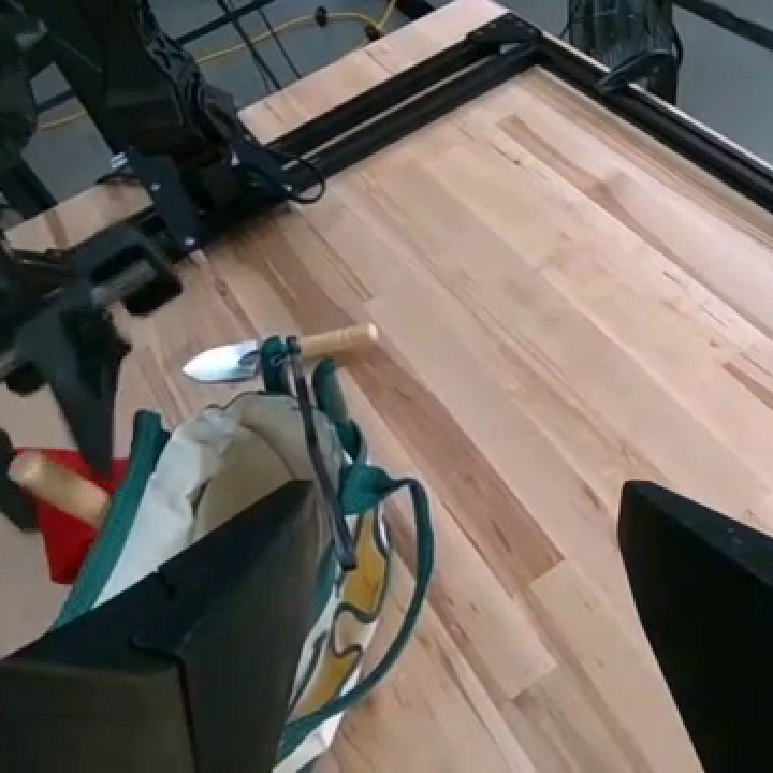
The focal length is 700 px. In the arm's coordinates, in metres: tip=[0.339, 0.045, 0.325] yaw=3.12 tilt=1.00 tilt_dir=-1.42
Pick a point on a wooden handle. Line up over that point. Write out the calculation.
Wooden handle: pixel (41, 475)
Going straight down, the gripper lands at: (594, 769)
Gap right in the picture ~ -0.221 m
Gap up in the picture ~ 0.098 m
Picture right, in the arm's axes = (cos(yaw), sin(yaw)) = (cos(3.12), sin(3.12)) = (-1.000, 0.022)
Picture up, in the arm's axes = (-sin(yaw), cos(yaw)) = (-0.022, -1.000)
Move = gap right * picture right + gap up * picture up = -0.221 * (-1.000, 0.022) + 0.098 * (-0.022, -1.000) = (0.219, -0.103) m
Goal = tip + move = (0.339, 0.045) + (0.219, -0.103) = (0.558, -0.058) m
Length of the move = sqrt(0.219**2 + (-0.103)**2) = 0.242 m
Lined up to begin with (within 0.02 m)? 0.242 >= 0.02, so no
